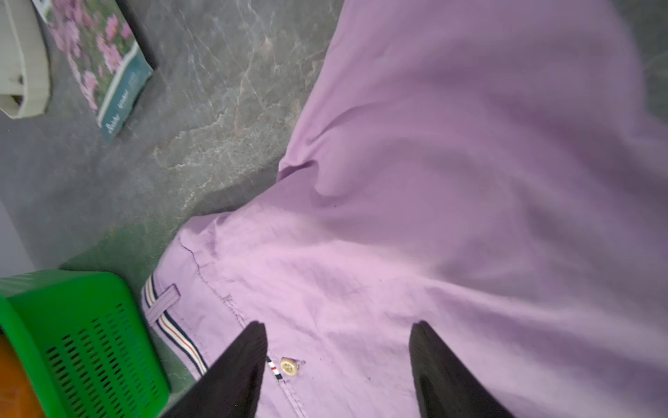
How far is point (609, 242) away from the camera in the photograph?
9.7 centimetres

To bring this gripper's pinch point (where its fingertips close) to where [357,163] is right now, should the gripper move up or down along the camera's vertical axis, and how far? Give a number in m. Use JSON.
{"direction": "up", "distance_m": 0.072}

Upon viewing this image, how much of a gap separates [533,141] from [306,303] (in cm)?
14.3

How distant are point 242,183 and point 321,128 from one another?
0.080 meters

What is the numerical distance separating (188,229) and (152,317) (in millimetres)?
108

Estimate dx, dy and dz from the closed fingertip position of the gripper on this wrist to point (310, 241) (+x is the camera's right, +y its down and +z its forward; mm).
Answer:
(-14, -31, 40)

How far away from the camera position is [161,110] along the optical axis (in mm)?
195

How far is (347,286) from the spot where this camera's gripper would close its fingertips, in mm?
45

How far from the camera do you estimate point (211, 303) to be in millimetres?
194

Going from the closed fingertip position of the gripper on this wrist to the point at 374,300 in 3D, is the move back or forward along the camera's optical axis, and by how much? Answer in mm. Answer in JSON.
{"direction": "forward", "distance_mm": 41}

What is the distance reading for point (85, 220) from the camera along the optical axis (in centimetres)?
31.3

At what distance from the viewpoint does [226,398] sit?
64 mm

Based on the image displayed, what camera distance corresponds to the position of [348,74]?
0.123 metres

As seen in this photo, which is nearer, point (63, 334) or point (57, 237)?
point (63, 334)

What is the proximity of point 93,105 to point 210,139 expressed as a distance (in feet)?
0.483

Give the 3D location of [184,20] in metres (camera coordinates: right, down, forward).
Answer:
(-0.104, -0.120, 0.162)

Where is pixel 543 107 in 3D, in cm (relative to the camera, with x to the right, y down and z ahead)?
(8.6, -3.7, 9.6)

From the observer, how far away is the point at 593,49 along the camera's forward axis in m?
0.087

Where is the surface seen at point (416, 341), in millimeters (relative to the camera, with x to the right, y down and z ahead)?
(32, 49, 90)

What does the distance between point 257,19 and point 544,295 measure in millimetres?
204

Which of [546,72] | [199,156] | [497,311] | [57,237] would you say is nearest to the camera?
[546,72]

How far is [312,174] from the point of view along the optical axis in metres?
0.141

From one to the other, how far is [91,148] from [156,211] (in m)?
0.113

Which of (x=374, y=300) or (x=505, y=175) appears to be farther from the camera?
(x=374, y=300)

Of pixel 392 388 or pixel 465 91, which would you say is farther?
pixel 392 388

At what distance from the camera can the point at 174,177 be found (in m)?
0.209

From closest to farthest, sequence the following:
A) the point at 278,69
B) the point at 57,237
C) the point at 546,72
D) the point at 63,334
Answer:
the point at 546,72 < the point at 278,69 < the point at 63,334 < the point at 57,237
